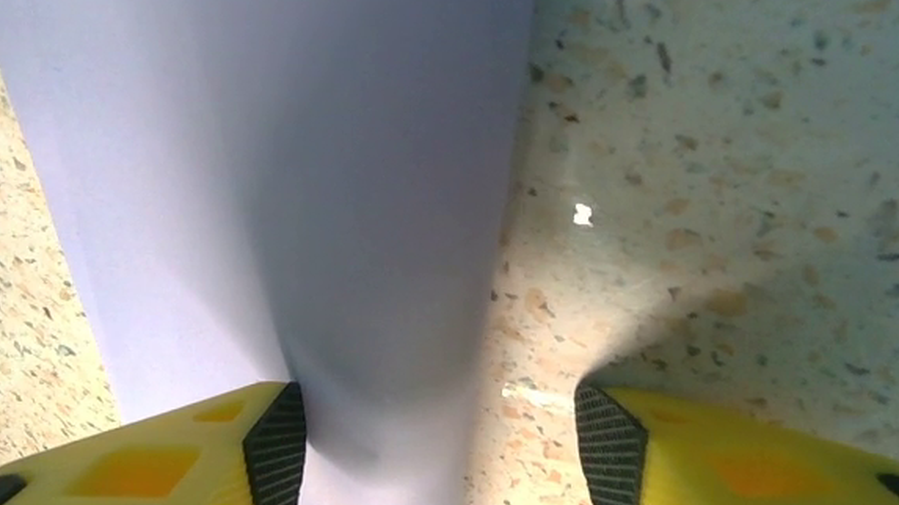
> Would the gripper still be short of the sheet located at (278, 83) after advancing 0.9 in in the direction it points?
Nope.
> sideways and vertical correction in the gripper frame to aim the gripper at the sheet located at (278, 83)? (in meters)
0.023 m to the left; 0.047 m up.
